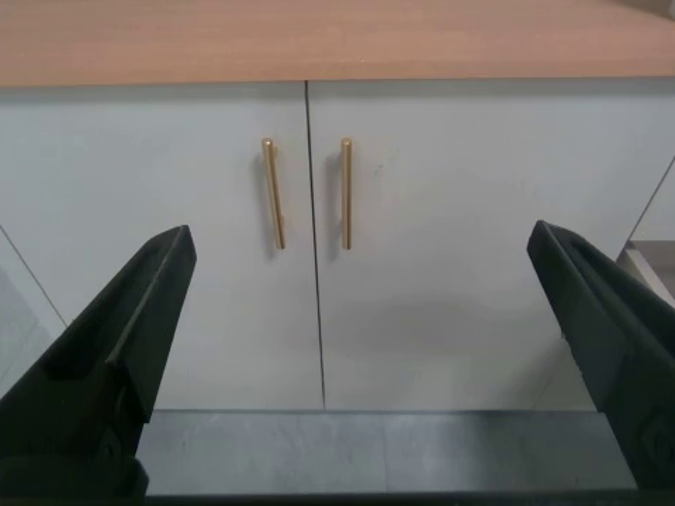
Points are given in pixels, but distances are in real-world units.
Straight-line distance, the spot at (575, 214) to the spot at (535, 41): 8.4 inches.
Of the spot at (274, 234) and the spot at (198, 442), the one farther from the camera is the spot at (198, 442).
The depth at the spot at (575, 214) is 21.8 inches.
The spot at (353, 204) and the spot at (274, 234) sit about 4.1 inches from each other.
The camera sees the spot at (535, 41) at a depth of 17.5 inches.
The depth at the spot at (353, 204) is 21.0 inches.
